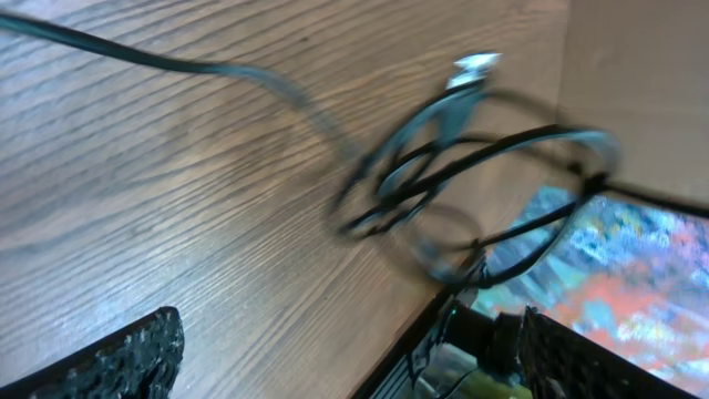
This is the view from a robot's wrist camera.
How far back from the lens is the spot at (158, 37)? 198 mm
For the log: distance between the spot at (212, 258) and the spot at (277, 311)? 91 mm
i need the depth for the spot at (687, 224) 784 mm
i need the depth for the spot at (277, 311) 319 mm
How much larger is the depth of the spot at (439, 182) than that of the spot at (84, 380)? 421 mm
